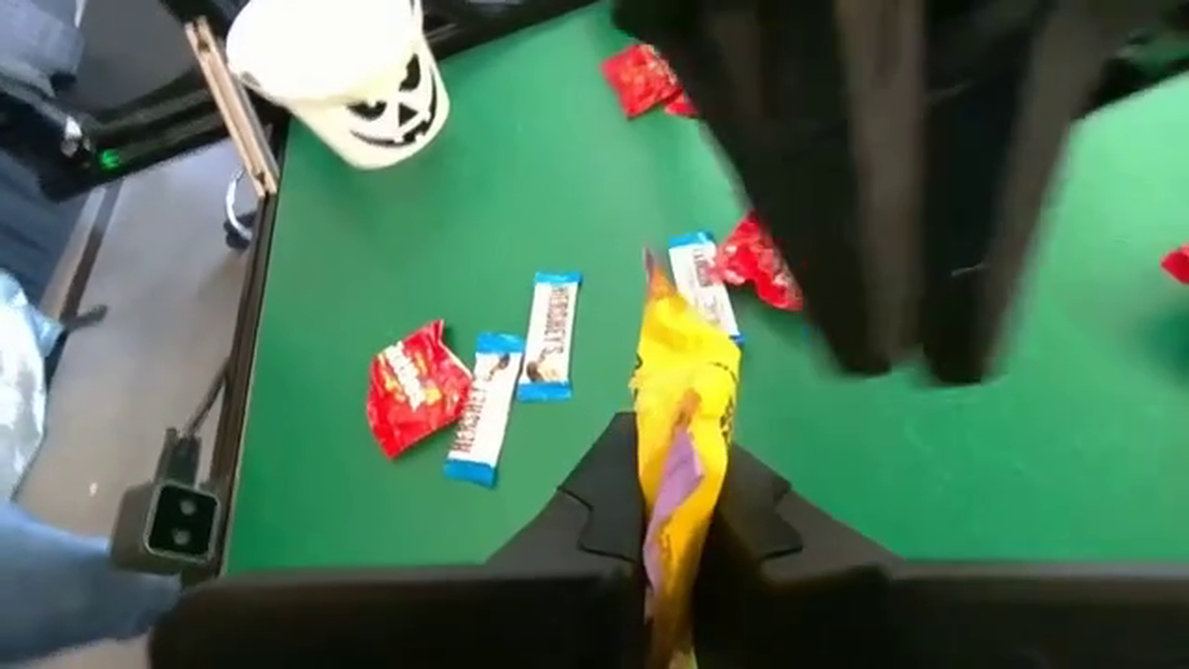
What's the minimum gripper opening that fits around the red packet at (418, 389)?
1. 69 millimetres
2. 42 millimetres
1.
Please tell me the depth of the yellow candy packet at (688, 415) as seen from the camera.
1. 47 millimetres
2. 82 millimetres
2.
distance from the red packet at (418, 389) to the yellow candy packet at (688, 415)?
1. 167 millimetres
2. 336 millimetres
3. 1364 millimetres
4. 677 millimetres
2.
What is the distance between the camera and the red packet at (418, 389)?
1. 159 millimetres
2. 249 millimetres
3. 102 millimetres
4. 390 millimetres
4.
